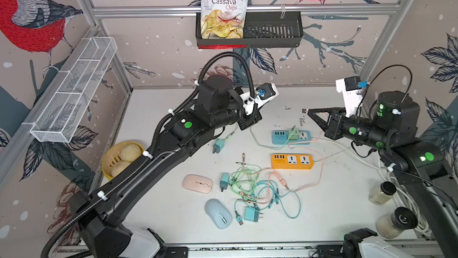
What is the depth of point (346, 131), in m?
0.548
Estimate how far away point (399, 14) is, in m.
0.949
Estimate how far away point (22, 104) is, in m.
0.663
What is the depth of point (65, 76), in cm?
76.7
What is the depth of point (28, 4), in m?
0.689
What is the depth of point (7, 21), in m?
0.623
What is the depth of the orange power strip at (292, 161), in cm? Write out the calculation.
Edge pixels: (271, 161), (314, 161)
Physical size ≈ 16.8 cm
Apparent size = 314 − 271 = 43 px
Focal length ≈ 240 px
Distance = focal length × physical size ÷ apparent size = 240 × 16.8 ÷ 43 = 93.8 cm
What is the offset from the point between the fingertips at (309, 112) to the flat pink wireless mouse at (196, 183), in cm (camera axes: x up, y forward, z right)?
-26.5, 24.2, -33.4
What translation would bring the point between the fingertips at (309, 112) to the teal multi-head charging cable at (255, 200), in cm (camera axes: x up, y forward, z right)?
-31.6, 21.5, -12.2
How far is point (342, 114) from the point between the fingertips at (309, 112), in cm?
11.4
